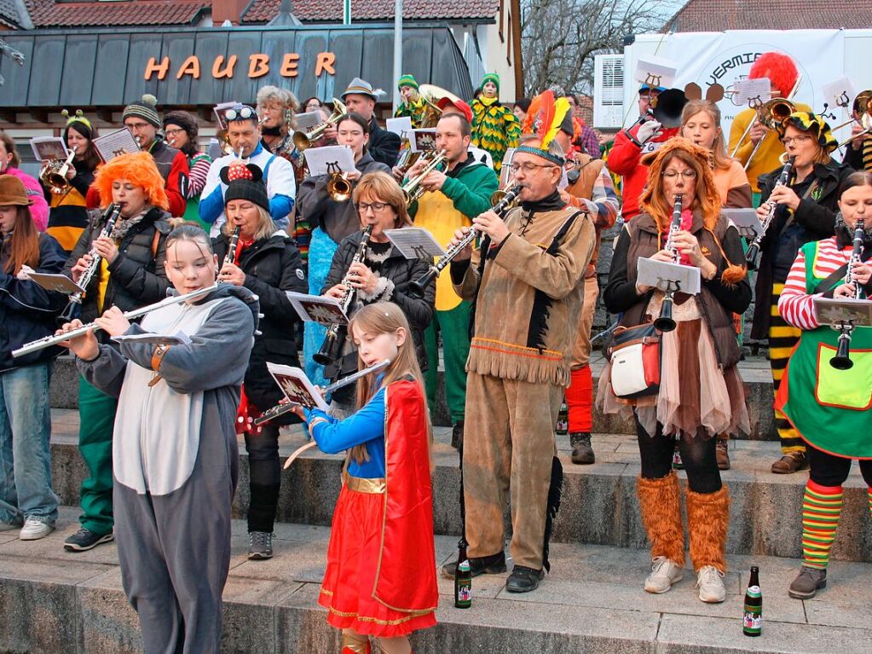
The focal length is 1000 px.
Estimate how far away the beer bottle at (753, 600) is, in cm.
394.7
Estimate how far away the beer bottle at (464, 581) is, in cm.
432.4
